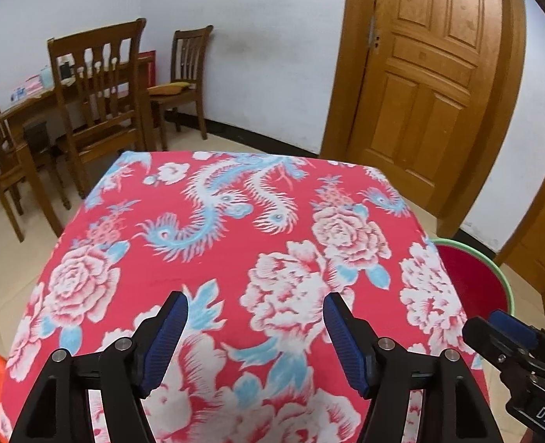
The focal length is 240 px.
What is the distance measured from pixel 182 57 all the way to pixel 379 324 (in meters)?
1.999

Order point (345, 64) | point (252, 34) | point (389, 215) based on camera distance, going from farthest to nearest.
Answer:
point (252, 34), point (345, 64), point (389, 215)

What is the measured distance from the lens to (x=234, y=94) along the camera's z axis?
1556 millimetres

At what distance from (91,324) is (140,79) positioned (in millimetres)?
1227

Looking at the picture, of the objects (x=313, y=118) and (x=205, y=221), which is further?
(x=313, y=118)

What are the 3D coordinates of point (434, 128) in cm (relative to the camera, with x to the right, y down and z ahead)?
(98.1, -56.7, 113.0)

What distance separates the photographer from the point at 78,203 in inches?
44.10

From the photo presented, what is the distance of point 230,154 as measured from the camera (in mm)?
458

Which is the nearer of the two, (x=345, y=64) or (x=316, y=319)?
(x=316, y=319)

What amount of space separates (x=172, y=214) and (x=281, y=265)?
166 millimetres

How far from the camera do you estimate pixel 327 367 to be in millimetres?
187

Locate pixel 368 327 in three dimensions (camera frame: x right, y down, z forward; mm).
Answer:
(39, 42, 85)

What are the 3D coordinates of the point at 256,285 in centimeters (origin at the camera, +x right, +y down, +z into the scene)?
(-1.6, 6.7, 24.7)

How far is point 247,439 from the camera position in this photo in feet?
0.431

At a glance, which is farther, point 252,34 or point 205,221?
point 252,34

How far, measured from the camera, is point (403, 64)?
1.053 m

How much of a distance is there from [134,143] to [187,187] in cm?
86.2

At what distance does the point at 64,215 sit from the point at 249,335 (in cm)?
147.5

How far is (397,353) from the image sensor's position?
0.220 feet

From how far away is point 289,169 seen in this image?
0.435 metres

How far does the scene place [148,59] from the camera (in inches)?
35.16

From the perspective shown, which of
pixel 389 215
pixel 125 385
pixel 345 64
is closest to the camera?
pixel 125 385

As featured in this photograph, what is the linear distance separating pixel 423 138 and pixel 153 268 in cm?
155.2
